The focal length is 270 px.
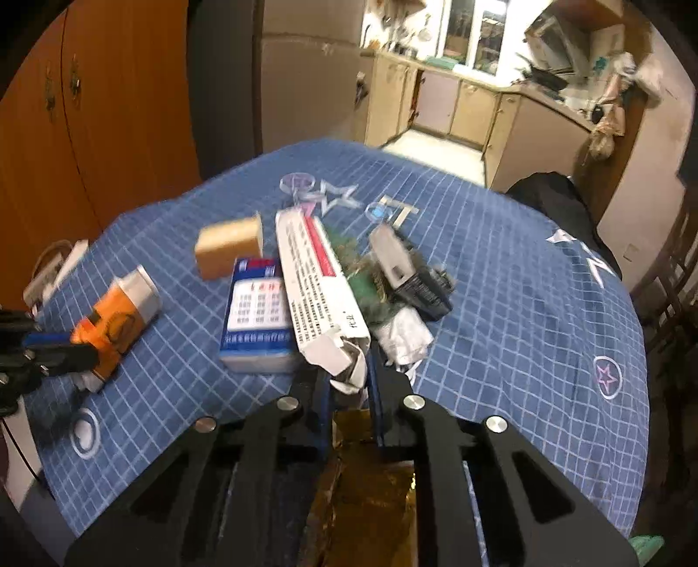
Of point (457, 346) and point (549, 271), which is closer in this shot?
point (457, 346)

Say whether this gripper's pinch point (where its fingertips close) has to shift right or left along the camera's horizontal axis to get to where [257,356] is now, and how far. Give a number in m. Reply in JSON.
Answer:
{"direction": "left", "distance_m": 0.048}

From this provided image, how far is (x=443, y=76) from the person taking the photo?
194.8cm

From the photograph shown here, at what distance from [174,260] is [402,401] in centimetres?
22.1

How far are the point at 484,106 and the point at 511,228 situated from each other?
2700mm

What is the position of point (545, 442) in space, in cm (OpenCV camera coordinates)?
(12.6, 10.0, 11.7)

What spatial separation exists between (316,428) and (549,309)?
0.224 meters

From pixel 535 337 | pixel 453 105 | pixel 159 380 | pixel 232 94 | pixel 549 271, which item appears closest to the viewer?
pixel 159 380

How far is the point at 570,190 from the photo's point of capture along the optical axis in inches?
35.60

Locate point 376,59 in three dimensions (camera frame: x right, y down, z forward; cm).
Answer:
(13.8, -127.0, 107.5)

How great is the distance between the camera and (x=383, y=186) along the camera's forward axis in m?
0.305

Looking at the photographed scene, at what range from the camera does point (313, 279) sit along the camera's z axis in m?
0.131

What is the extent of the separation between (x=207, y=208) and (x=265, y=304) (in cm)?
18.4

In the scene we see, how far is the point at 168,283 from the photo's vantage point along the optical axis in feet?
0.599

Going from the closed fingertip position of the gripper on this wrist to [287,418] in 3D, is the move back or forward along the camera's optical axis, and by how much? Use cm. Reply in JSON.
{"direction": "back", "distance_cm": 5.9}

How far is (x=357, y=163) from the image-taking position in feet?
1.153

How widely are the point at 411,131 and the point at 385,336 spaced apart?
2.918 metres

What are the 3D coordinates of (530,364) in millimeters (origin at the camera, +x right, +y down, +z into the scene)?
(130, 55, 157)

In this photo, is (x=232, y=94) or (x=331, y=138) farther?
(x=331, y=138)

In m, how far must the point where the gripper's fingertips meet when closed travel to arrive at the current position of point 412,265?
0.057

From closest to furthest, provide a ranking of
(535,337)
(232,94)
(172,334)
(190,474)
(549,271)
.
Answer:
1. (190,474)
2. (172,334)
3. (535,337)
4. (549,271)
5. (232,94)

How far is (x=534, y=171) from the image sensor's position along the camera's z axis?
1113 mm

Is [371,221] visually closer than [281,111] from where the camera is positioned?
Yes

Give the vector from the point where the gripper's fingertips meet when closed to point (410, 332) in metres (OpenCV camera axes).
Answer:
(0.031, -0.013, 0.013)

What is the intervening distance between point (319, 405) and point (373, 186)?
0.909 feet

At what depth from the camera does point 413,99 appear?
2.183m

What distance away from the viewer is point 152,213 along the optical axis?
250mm
